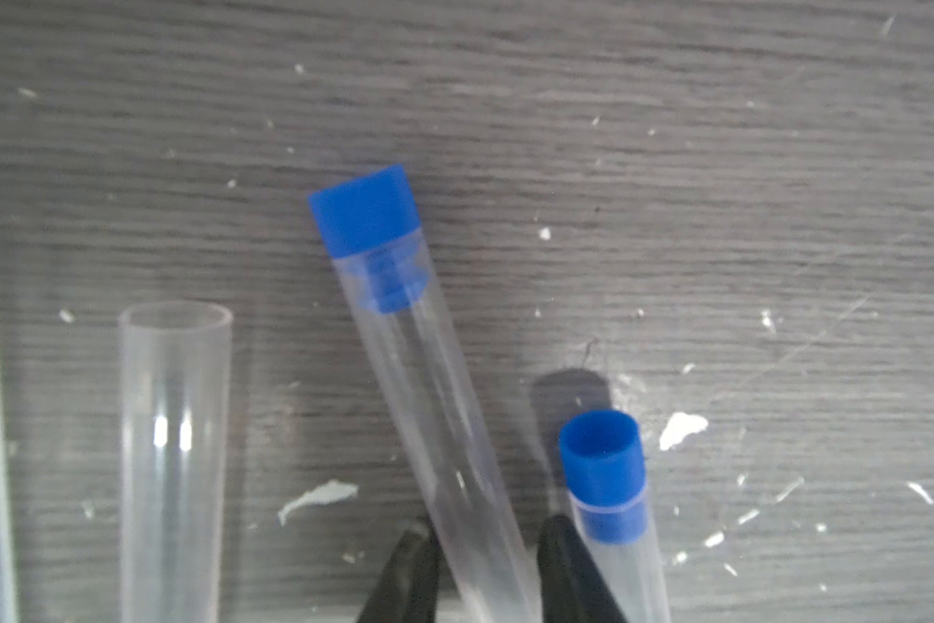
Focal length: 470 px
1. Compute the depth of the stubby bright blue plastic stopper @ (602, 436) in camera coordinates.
The range from the camera to the stubby bright blue plastic stopper @ (602, 436) is 9.0 cm.
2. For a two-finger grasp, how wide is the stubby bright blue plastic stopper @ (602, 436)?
A grasp on the stubby bright blue plastic stopper @ (602, 436) requires a jaw opening of about 1.4 cm.
